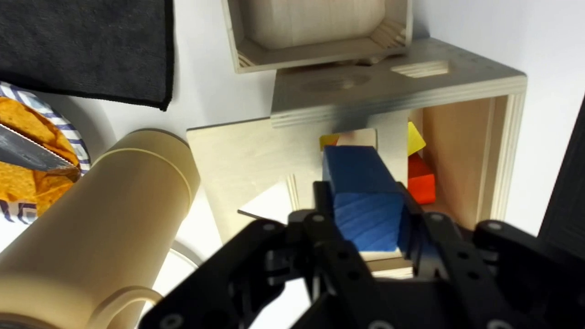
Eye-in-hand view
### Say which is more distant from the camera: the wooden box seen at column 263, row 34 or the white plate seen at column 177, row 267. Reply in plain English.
That's the white plate.

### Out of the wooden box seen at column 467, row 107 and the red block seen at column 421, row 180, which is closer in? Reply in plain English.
Closer: the wooden box

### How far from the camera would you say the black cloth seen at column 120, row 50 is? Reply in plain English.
30 cm, roughly.

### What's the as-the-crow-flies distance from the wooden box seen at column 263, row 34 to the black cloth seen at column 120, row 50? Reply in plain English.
I get 13 cm.

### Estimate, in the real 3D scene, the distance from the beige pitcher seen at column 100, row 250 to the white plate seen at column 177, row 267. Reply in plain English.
Just about 23 cm.

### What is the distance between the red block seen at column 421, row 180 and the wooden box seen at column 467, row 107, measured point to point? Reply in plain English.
Around 8 cm.

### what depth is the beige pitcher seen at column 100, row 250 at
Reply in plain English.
I'd say 20 cm.

